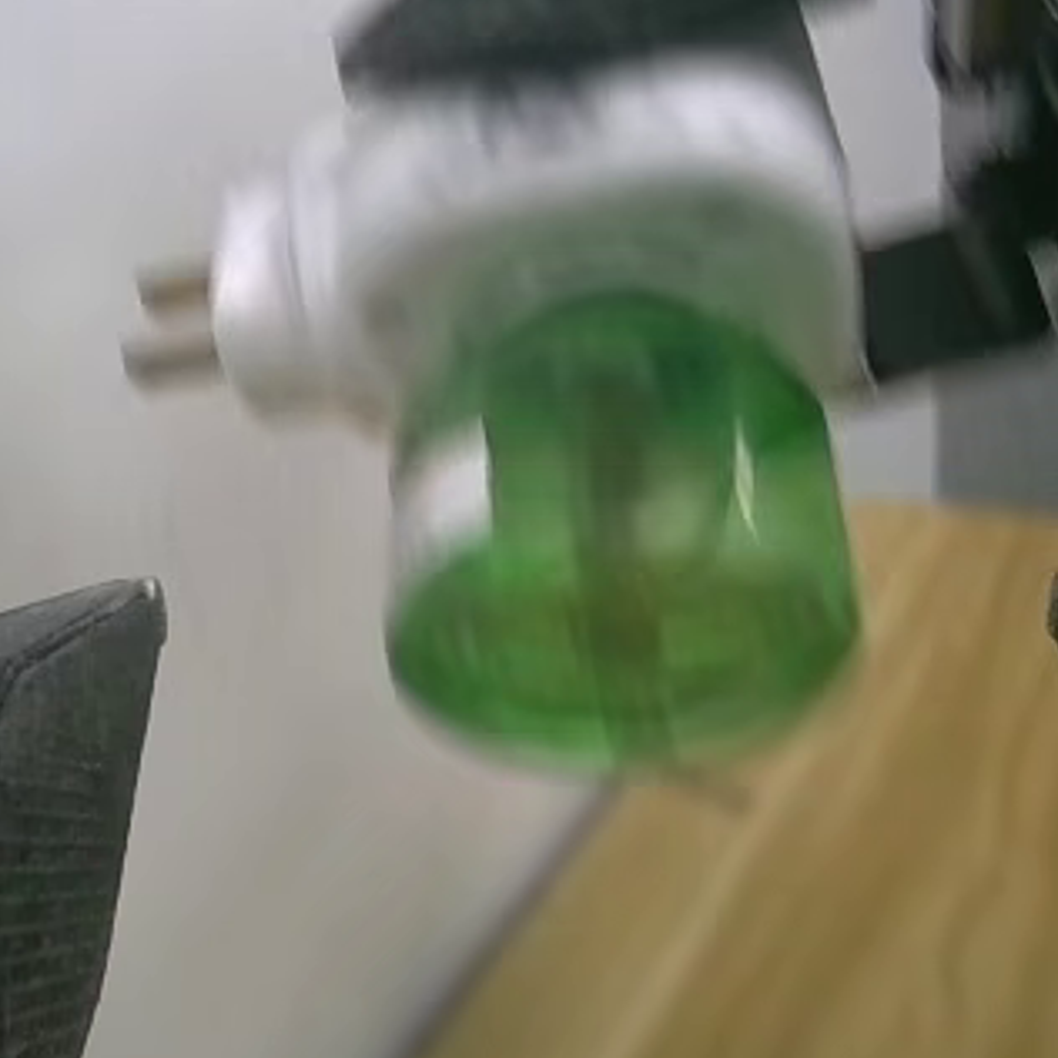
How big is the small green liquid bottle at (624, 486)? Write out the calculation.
True size ≈ 4.5 cm
Endpoints: (624, 296), (624, 765)
Size in pixels = 765 − 296 = 469 px
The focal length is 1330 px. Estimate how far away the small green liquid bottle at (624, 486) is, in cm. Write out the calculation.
Distance = focal length × true size ÷ size in pixels = 1330 × 4.5 ÷ 469 = 12.8 cm
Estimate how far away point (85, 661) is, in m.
0.084
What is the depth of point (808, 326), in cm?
13.1
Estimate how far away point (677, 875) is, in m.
0.408
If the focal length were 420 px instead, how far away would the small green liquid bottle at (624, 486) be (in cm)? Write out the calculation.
Distance = focal length × true size ÷ size in pixels = 420 × 4.5 ÷ 469 = 4.0 cm
